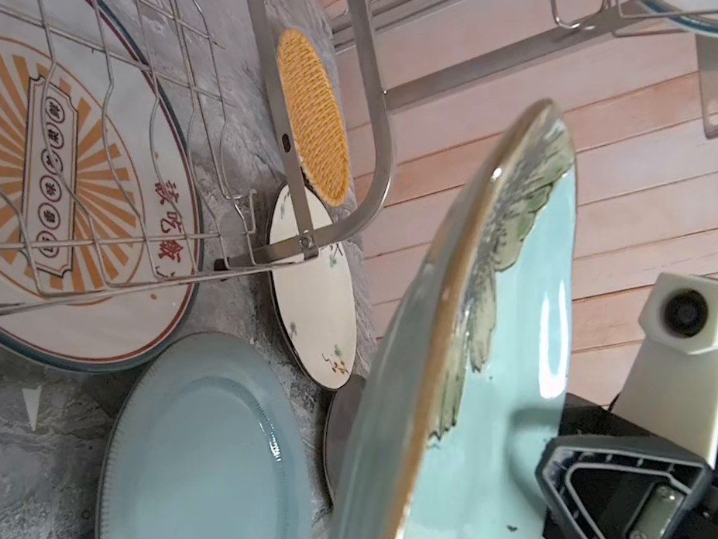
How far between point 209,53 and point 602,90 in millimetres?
547

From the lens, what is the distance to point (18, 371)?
0.231m

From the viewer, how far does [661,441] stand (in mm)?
228

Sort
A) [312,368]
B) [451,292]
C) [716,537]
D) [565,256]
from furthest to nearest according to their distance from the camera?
1. [312,368]
2. [716,537]
3. [565,256]
4. [451,292]

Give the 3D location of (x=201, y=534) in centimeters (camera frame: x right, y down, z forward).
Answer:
(-10.0, 15.7, 30.6)

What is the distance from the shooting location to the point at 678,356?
0.805 feet

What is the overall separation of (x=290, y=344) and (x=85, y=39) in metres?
0.248

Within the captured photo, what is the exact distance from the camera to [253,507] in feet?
1.181

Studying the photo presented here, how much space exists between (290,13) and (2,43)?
457 millimetres

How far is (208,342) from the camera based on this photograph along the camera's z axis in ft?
1.105

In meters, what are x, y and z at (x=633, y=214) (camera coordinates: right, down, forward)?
(0.365, -0.062, 0.732)

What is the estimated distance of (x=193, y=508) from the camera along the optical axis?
304 millimetres

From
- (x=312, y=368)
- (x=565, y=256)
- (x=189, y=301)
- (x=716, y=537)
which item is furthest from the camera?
(x=312, y=368)

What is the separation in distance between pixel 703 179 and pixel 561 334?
25.14 inches

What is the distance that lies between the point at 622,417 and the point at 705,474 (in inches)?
1.61

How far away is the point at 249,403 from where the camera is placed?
0.379 meters

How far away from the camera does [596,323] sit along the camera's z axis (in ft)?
2.390

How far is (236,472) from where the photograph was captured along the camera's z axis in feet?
1.148

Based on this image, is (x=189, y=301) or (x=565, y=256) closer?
(x=565, y=256)

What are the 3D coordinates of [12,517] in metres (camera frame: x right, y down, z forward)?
(-0.152, 0.101, 0.209)

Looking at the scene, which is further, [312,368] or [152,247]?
[312,368]

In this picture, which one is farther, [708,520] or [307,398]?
[307,398]

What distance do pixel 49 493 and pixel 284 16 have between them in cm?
56.2
